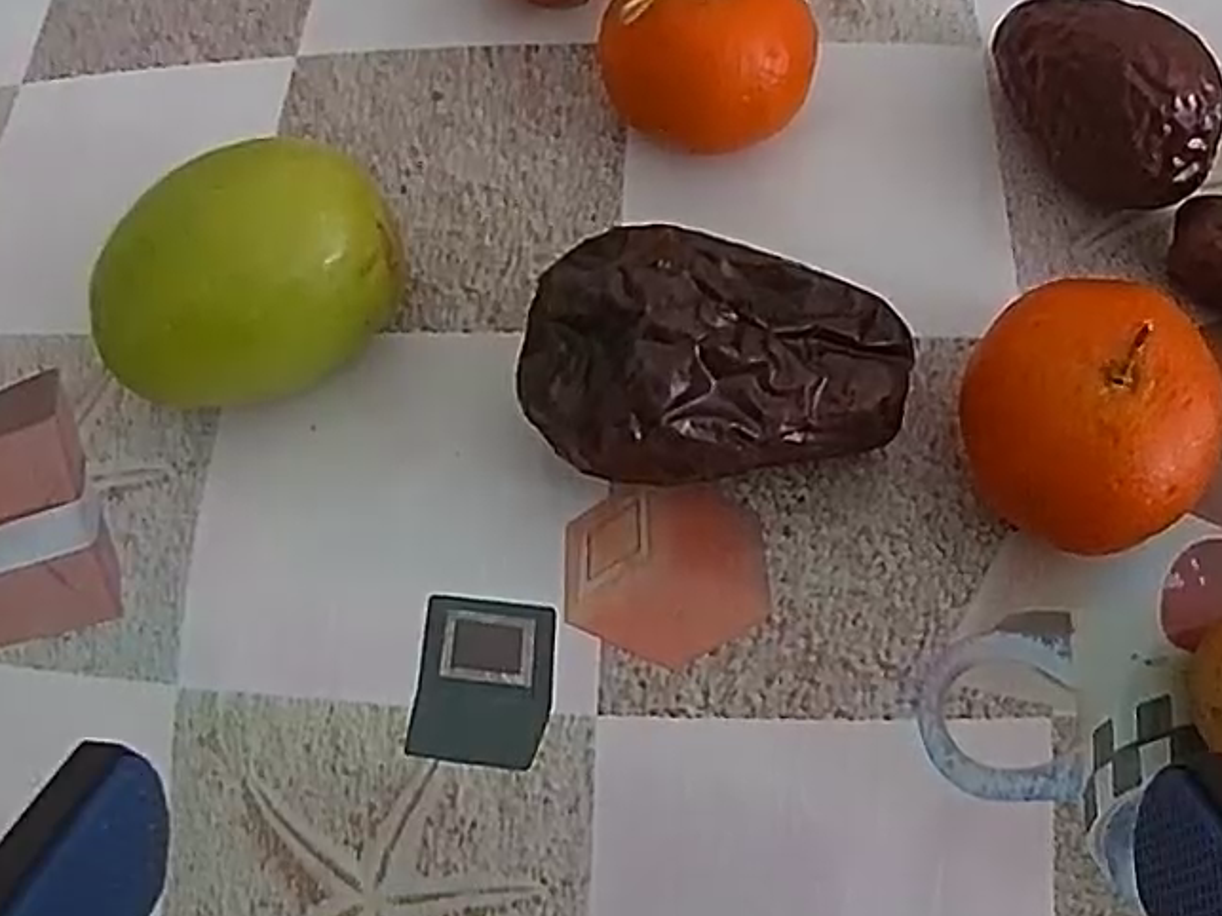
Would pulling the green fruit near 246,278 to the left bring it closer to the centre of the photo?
no

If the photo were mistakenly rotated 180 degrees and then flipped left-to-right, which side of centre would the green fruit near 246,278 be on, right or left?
left

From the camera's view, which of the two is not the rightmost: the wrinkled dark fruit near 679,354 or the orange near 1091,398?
the wrinkled dark fruit

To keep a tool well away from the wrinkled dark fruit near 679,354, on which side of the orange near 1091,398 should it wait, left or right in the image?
right

